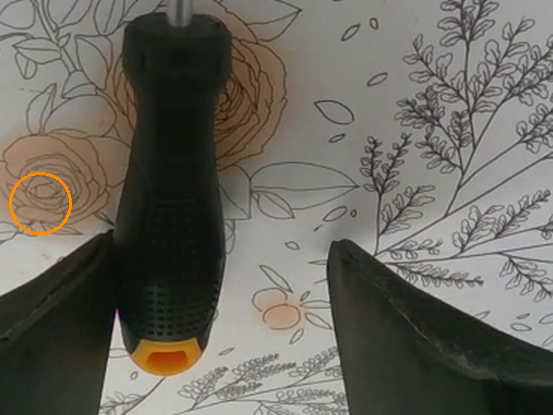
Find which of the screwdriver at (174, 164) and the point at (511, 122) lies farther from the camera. point at (511, 122)
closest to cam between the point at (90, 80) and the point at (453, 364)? point at (453, 364)
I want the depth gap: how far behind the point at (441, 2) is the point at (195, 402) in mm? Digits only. 71
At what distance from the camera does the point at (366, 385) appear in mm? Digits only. 110
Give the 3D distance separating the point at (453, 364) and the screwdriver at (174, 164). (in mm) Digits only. 65
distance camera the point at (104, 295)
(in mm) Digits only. 128
